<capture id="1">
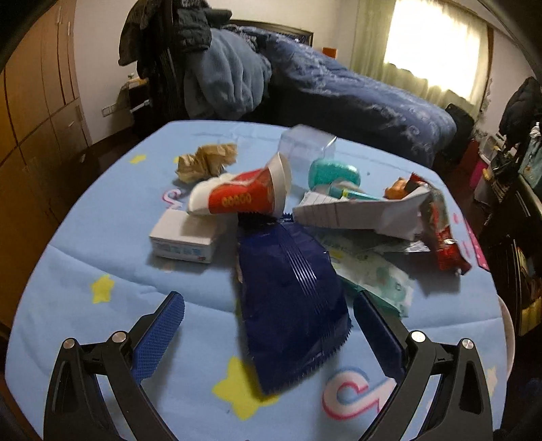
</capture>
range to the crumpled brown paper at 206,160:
20.2 centimetres
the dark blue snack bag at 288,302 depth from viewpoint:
11.3 centimetres
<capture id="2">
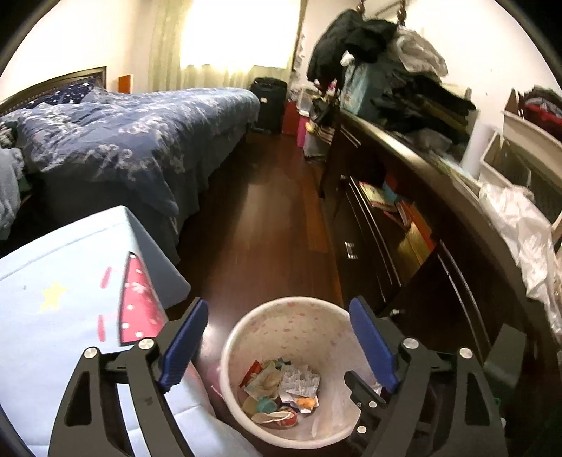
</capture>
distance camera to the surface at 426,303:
34.5 centimetres
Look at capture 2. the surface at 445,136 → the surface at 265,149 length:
180.5 centimetres
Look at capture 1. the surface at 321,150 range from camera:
19.7 centimetres
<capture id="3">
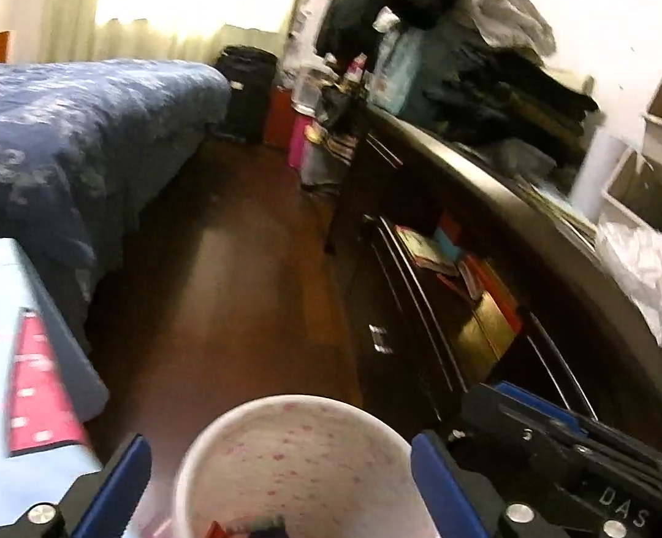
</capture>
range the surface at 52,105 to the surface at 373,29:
121.4 centimetres
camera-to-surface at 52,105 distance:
44.3 centimetres
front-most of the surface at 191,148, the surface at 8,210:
the surface at 8,210
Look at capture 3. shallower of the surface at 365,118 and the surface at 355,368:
the surface at 355,368
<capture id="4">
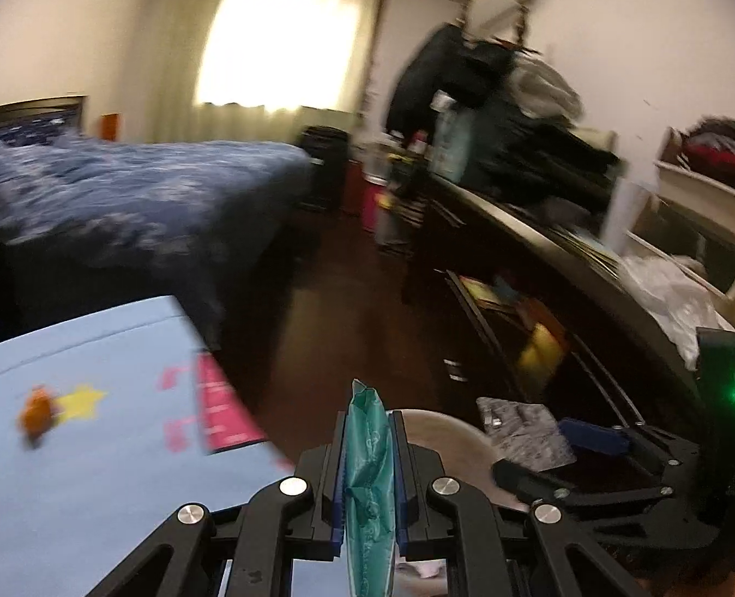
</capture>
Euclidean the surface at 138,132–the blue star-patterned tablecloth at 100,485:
364.6 centimetres
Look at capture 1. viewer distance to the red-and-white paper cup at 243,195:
13.8 centimetres
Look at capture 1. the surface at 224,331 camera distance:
12.2 centimetres
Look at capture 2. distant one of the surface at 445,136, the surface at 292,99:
the surface at 292,99
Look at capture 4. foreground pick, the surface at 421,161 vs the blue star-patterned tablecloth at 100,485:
the blue star-patterned tablecloth at 100,485
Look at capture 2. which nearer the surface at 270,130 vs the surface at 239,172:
the surface at 239,172
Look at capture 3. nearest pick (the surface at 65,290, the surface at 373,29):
the surface at 65,290
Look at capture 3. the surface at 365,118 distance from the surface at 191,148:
78.2 centimetres
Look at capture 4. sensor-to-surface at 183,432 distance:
19.9 centimetres
